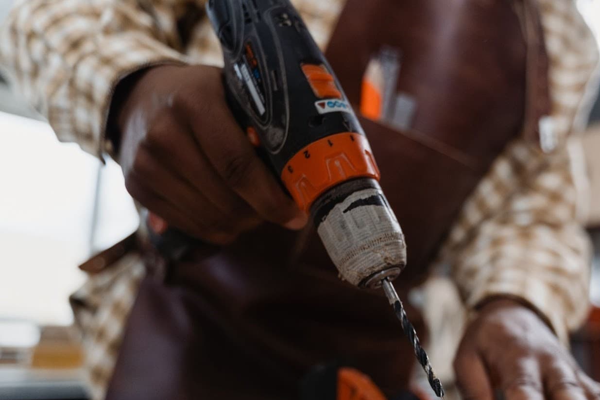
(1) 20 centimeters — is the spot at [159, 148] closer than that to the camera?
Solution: No.
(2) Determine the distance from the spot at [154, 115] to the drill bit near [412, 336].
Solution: 23.6 centimeters.
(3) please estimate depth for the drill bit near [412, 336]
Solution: 47.7 centimeters.
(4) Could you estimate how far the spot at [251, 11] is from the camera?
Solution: 52.8 centimeters.
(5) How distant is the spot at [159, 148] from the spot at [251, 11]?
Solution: 11.5 centimeters.
